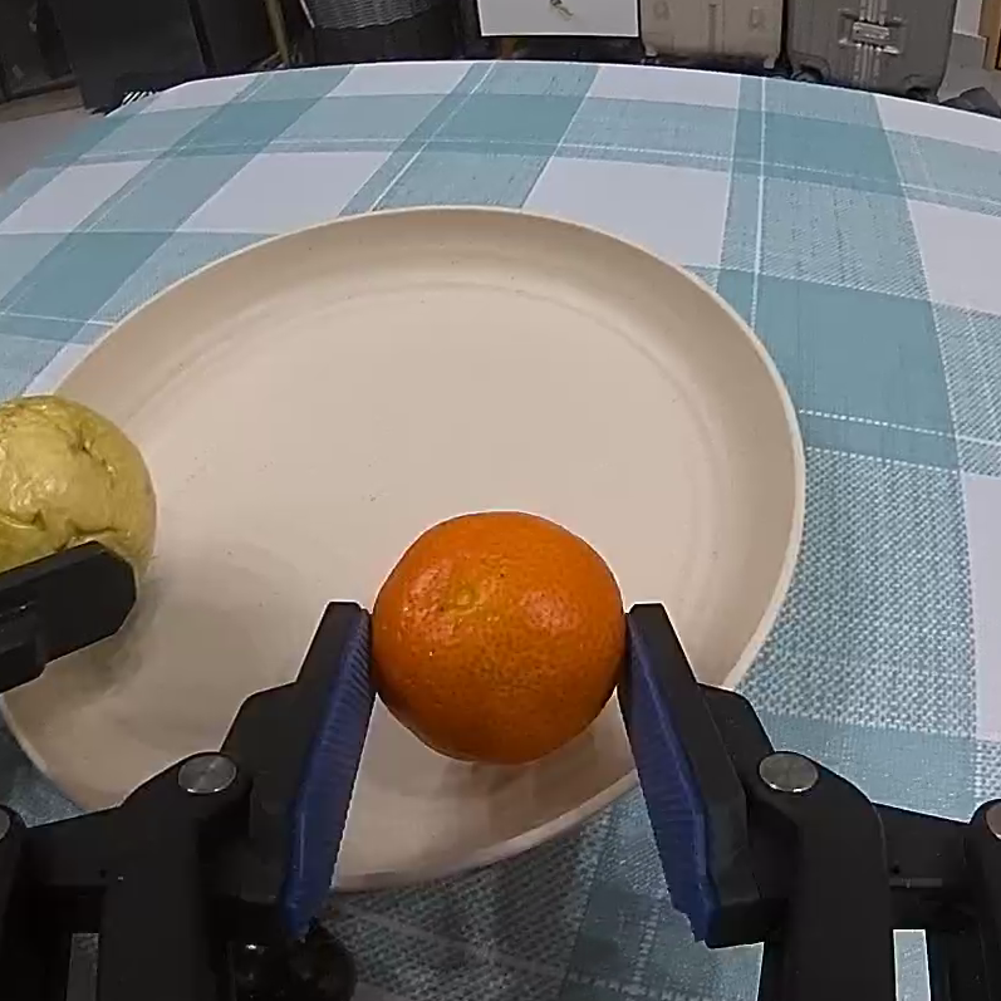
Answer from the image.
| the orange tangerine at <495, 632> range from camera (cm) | 10.5 |
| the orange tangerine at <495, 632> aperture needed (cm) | 3.7 |
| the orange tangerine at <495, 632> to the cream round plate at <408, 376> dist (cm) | 12.0 |
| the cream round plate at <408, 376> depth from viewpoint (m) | 0.213 |
